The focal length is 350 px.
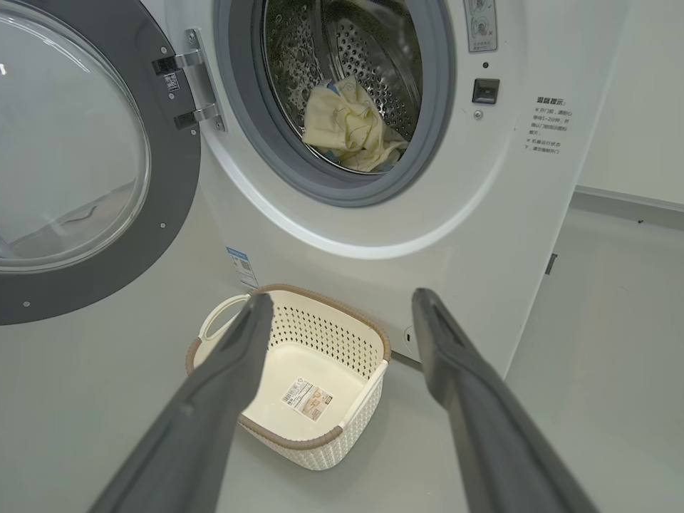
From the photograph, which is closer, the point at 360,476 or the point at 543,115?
the point at 543,115

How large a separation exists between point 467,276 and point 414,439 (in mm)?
284

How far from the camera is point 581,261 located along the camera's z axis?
0.810 meters

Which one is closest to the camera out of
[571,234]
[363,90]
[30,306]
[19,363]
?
[30,306]

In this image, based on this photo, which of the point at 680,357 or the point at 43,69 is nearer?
the point at 43,69

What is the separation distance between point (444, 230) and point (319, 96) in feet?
1.053

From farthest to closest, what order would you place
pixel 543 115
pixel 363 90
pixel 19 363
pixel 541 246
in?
pixel 19 363
pixel 363 90
pixel 541 246
pixel 543 115

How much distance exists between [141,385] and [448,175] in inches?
26.37

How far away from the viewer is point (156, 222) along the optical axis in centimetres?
52.6

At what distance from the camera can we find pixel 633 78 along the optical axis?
71.8 cm

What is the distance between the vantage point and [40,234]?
0.414 meters

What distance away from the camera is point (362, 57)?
2.085 ft

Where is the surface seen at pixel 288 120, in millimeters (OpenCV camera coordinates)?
(-85, -219, 568)

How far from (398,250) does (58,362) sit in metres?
0.762

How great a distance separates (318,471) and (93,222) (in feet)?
1.532

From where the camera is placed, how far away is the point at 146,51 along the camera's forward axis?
0.432 metres

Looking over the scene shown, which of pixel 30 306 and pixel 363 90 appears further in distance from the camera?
pixel 363 90

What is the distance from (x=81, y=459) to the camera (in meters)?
0.571

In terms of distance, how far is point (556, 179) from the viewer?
1.026 feet

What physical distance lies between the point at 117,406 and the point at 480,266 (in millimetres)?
673

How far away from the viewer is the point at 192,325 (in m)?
0.783

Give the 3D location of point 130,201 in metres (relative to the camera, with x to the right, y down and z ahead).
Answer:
(-0.291, -0.076, 0.485)

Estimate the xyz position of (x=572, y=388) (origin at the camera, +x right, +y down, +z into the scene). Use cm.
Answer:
(38.2, 21.9, 58.0)
